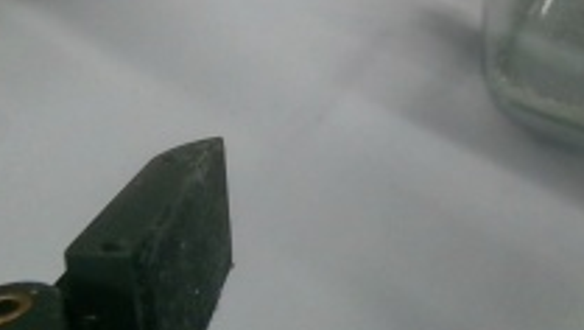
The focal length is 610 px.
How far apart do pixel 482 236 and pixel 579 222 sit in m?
0.029

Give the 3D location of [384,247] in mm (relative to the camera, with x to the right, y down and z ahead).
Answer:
(28, 25, 180)

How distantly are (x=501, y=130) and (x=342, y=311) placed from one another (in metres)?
0.077

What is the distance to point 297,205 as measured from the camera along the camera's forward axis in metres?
0.194

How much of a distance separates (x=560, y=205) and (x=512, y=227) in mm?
16

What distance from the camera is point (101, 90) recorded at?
242 mm

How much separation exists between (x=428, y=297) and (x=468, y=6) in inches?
4.43

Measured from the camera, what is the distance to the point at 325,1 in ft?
0.784

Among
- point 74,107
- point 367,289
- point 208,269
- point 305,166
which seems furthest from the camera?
point 74,107

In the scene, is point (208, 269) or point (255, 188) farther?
point (255, 188)

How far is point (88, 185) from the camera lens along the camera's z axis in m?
0.220

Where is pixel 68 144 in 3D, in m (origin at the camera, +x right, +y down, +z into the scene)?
(-0.080, -0.008, 0.232)

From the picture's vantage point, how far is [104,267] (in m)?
0.070

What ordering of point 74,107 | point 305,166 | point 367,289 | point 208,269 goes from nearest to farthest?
point 208,269
point 367,289
point 305,166
point 74,107

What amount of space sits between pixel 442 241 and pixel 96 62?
0.513 ft

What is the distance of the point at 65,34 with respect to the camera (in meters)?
0.265

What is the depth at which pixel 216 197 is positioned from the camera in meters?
0.095

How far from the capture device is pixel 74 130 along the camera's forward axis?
23.6cm

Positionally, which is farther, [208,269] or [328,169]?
[328,169]

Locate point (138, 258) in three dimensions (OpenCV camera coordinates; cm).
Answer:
(-1.7, 1.0, 7.0)

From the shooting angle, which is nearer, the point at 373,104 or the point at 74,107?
the point at 373,104

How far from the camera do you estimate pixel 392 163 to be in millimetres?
193

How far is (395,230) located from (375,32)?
0.269 feet
